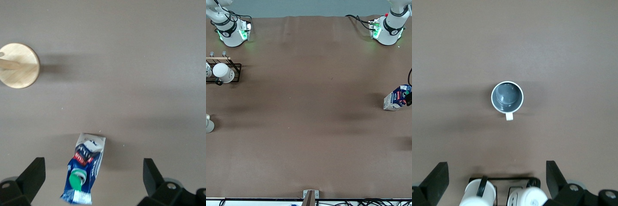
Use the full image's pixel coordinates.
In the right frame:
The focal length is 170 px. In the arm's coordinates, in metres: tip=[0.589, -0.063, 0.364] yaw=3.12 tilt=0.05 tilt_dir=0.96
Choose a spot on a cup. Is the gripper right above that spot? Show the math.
Cup: at (507, 95)
Spot straight below the gripper: (506, 105)
Error right in the picture ≈ 0.002 m
Error up in the picture ≈ 0.028 m
Picture right, in the arm's axes = (cos(yaw), sin(yaw)) = (cos(3.12), sin(3.12)) = (-1.000, 0.022)
Picture up, in the arm's axes = (-sin(yaw), cos(yaw)) = (-0.022, -1.000)
Move = error right × picture right + error up × picture up = 0.002 × (-1.000, 0.022) + 0.028 × (-0.022, -1.000) = (-0.003, -0.028) m
New position = tip + move = (0.589, -0.063) + (-0.003, -0.028) = (0.586, -0.091) m
Distance to move = √((-0.003)² + (-0.028)²) = 0.028 m
Lined up (within 0.02 m)? 0.028 ≥ 0.02, so no
